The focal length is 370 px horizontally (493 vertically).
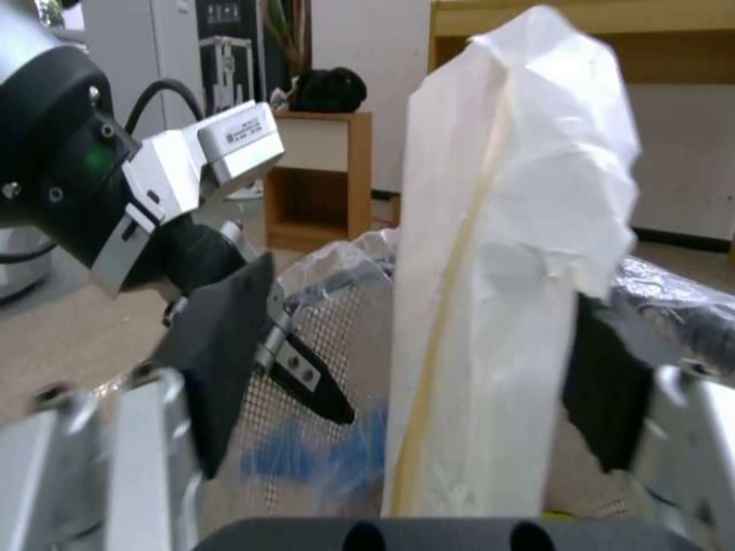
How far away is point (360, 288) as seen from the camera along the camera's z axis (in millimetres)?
215

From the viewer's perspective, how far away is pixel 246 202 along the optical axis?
81.22 inches

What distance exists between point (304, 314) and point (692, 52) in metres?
1.95

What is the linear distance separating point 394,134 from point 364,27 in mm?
481

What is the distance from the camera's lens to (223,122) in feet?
0.63

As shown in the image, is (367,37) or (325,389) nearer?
(325,389)

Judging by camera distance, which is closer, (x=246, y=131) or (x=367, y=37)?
(x=246, y=131)

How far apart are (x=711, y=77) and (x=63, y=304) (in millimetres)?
2552

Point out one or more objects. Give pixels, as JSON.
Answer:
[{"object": "white paper bag", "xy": [505, 267]}]

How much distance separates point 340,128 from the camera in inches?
54.48

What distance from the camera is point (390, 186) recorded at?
7.337ft

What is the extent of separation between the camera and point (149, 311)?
1.17 m

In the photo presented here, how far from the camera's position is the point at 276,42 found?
2420mm

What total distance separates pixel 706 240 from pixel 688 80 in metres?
0.55

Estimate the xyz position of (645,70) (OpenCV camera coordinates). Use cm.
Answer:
(121.4, -67.1, 161.8)

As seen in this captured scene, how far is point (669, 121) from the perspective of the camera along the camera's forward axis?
1717 mm

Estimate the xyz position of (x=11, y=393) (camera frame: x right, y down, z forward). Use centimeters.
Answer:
(-80.8, 20.1, 84.2)

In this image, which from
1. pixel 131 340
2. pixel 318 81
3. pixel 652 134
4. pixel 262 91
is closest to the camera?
pixel 131 340
